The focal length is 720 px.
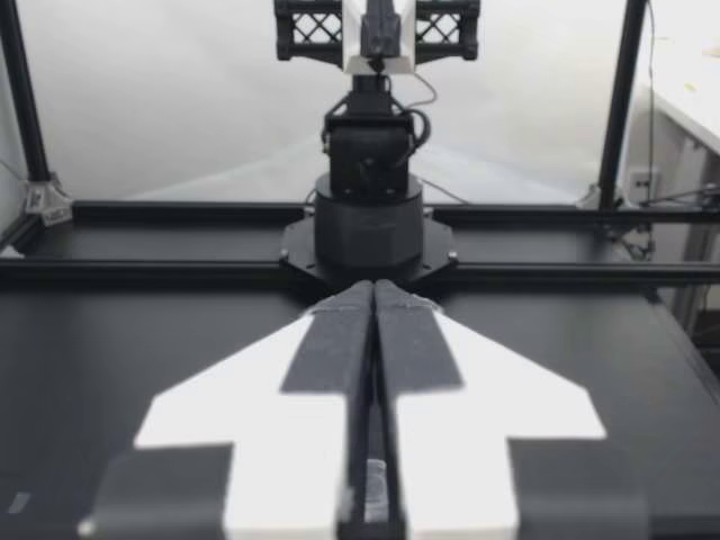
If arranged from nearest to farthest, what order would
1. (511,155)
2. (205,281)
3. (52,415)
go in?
(52,415) → (205,281) → (511,155)

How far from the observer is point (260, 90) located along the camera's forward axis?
3.326ft

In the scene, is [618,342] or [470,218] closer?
[618,342]

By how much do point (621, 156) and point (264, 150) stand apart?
19.73 inches

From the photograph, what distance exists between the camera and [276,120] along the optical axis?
1.039 m

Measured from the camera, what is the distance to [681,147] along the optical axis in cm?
125.0

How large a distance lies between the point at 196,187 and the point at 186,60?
0.617 ft

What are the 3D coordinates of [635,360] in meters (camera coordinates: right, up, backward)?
(0.232, -0.087, -0.658)

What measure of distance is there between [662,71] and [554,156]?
437 mm

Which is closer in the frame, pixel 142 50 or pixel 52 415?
pixel 52 415

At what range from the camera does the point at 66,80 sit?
97.0 cm

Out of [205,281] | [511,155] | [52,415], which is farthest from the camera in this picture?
[511,155]

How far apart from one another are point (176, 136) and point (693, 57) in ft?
3.099

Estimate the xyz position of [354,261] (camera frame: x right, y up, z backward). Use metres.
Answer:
(-0.029, 0.005, -0.758)

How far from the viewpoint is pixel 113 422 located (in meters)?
0.584

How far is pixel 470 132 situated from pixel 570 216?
20.3cm

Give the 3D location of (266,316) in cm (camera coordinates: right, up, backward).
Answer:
(-11.7, -5.1, -72.6)

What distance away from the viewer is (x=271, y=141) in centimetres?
105.4

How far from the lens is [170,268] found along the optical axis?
792mm

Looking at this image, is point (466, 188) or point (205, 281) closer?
point (205, 281)

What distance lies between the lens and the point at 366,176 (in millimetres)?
730

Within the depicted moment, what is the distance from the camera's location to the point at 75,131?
3.297 feet

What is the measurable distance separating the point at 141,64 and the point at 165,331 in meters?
0.449
